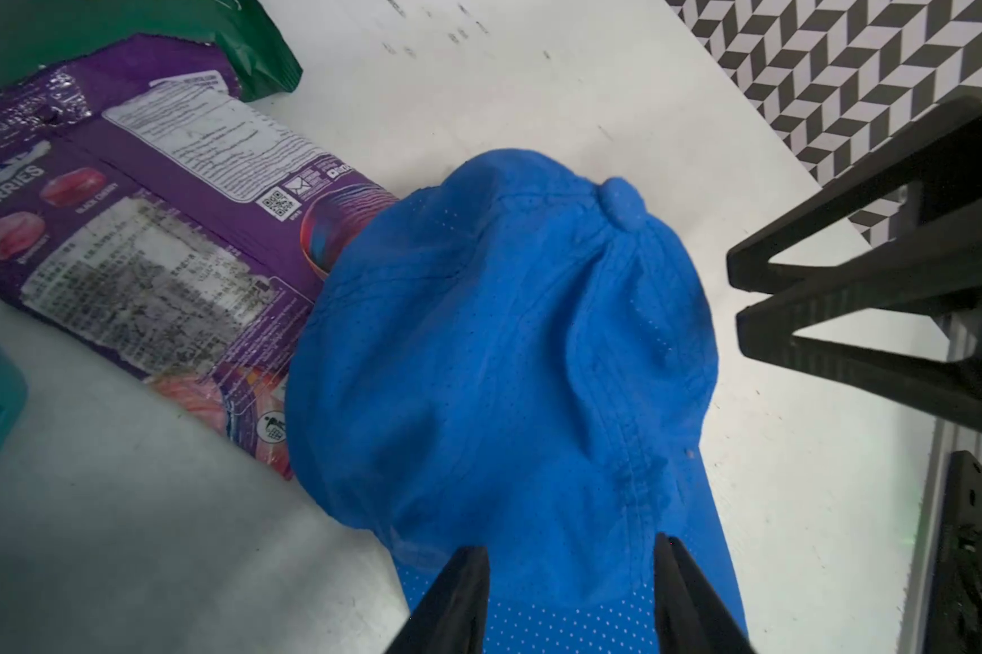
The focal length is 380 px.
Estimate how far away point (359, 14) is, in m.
0.26
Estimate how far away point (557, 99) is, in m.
0.31
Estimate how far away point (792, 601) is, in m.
0.24
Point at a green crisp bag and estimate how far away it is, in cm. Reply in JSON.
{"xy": [85, 14], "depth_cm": 16.2}
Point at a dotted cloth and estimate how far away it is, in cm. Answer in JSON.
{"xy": [526, 629], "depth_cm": 16.5}
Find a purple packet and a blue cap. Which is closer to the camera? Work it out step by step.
Purple packet: at (161, 222), depth ≈ 15.1 cm
Blue cap: at (504, 365), depth ≈ 12.0 cm
Compare the depths: 12.0 < 15.1
Closer to the camera: blue cap
